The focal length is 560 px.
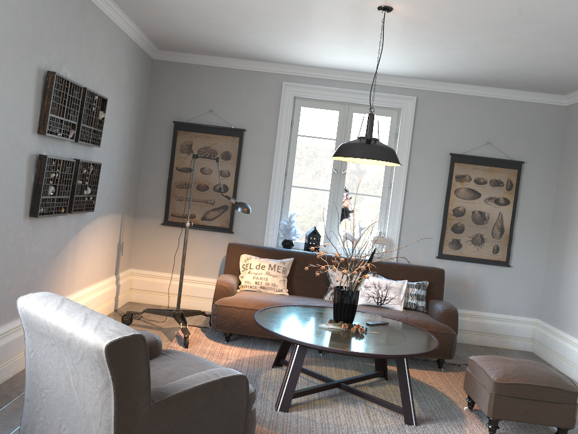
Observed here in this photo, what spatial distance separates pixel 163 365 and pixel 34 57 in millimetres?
2072

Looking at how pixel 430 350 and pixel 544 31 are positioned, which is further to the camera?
pixel 544 31

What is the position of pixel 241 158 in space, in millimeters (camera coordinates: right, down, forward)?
(-521, -637, 6018)

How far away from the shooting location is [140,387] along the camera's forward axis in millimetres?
2107

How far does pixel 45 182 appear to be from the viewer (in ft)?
11.9

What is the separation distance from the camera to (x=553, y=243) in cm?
591

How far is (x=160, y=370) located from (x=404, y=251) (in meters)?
3.79

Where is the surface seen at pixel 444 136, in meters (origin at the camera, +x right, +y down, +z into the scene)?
(1.67, -0.86, 5.98)

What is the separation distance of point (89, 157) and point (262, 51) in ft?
6.66

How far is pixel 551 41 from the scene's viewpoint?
13.7ft

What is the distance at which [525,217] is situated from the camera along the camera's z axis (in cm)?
601

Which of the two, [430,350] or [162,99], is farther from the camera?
[162,99]

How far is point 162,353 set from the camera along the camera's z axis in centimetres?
298

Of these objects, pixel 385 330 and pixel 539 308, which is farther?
pixel 539 308

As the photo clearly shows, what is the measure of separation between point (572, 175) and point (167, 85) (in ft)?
14.2

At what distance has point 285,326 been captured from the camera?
376cm

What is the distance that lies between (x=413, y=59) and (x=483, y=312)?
2814 millimetres

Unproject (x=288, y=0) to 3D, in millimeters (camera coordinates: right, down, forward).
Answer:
(-2, -1537, 3921)

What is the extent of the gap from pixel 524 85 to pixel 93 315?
4.95 meters

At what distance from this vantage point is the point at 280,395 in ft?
11.6

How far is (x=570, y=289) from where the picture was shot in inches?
214

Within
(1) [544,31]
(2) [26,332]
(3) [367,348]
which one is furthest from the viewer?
(1) [544,31]

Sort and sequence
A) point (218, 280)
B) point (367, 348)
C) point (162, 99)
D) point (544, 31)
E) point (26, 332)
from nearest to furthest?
point (26, 332)
point (367, 348)
point (544, 31)
point (218, 280)
point (162, 99)
